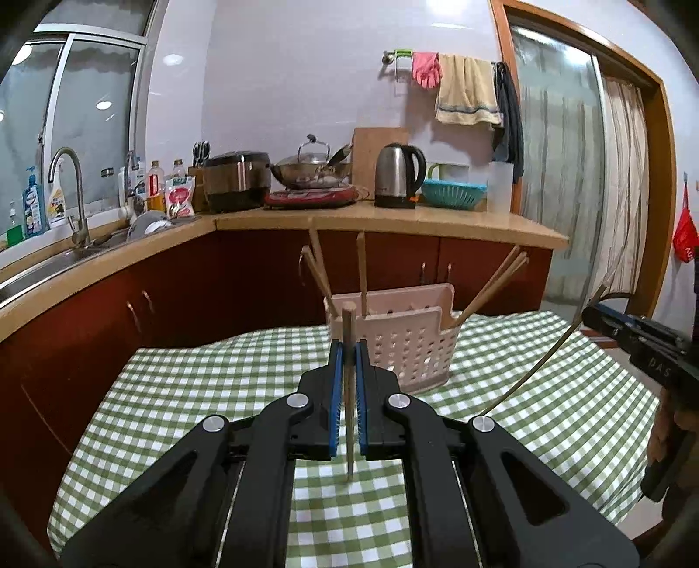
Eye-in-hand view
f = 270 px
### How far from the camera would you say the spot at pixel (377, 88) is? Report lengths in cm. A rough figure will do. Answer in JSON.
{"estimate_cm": 102}

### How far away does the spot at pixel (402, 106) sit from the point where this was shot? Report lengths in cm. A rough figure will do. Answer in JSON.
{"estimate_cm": 103}

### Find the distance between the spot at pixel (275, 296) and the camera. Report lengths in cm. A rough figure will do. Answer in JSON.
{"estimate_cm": 87}

